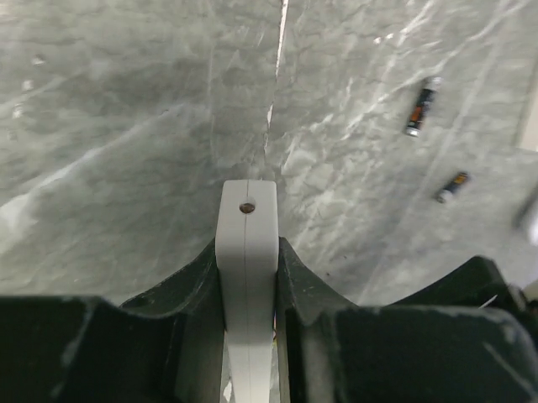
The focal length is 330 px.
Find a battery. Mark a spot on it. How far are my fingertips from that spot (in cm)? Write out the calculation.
Where the fingertips would meet: pixel (254, 242), depth: about 14.9 cm
Battery: pixel (432, 83), depth: about 22.9 cm
Forward = object depth - fingertip depth = 22.9 - 14.9 = 8.0 cm
Right of the fingertips: about 12.1 cm
Down from the fingertips: about -10.2 cm
Distance = sqrt(forward^2 + right^2 + down^2) = sqrt(8.0^2 + 12.1^2 + (-10.2)^2) = 17.7 cm
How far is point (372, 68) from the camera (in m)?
0.20
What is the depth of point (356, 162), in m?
0.22
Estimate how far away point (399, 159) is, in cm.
24.8
